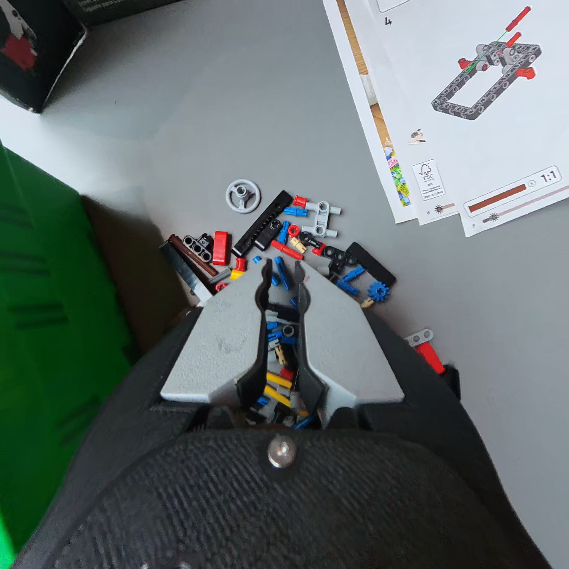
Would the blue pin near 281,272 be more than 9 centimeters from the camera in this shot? yep
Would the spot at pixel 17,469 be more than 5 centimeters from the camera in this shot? yep
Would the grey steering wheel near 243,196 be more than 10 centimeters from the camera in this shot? yep
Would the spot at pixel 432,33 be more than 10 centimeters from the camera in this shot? yep
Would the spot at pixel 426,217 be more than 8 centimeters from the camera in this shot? yep
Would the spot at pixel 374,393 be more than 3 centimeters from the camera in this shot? yep
